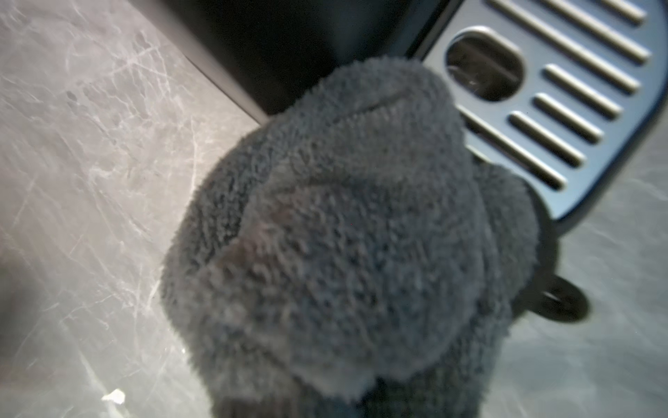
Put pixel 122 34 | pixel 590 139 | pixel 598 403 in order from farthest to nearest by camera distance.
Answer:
pixel 122 34
pixel 598 403
pixel 590 139

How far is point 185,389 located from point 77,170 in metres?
0.127

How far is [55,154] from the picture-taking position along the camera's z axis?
5.21 inches

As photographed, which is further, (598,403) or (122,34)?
(122,34)

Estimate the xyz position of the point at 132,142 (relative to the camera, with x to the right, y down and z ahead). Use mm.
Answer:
(-105, -32, 126)

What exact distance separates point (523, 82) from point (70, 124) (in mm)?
217

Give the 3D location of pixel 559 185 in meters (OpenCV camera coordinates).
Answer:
(0.079, -0.006, 0.080)

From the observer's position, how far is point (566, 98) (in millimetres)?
78

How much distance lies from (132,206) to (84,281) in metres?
0.050

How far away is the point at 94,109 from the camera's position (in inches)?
5.07

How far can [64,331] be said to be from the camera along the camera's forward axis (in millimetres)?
133

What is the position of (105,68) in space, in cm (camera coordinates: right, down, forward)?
(-12.1, -7.0, 12.8)

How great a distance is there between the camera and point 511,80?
0.268ft

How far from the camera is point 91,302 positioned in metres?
0.130

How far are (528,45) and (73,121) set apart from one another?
0.216 m

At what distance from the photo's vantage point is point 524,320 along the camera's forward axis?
0.338 ft

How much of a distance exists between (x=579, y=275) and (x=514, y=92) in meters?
0.080

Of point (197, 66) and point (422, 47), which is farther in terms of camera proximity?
point (197, 66)

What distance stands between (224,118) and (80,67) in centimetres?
9.1

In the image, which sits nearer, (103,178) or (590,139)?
(590,139)

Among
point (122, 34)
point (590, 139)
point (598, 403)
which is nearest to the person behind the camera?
point (590, 139)

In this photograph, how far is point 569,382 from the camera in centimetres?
10.1

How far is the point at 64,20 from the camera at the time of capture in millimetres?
131
